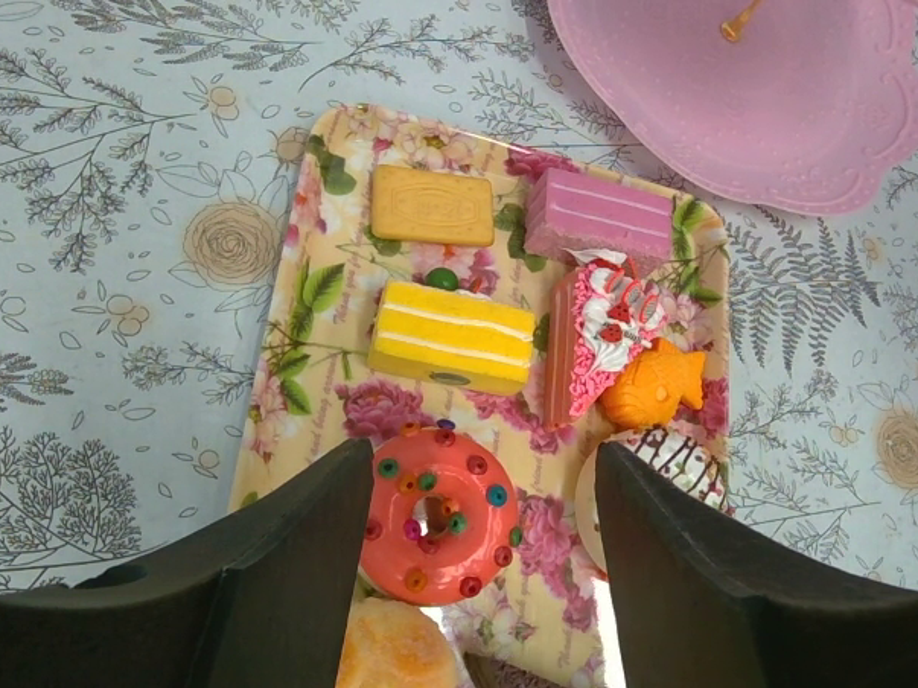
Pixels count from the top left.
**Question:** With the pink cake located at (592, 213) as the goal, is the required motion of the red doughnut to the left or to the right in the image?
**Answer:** right

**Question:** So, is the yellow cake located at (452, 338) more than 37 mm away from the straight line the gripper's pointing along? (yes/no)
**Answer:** yes

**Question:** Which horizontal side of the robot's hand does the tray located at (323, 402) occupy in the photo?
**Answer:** left

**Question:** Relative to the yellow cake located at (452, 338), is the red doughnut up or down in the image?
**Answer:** down

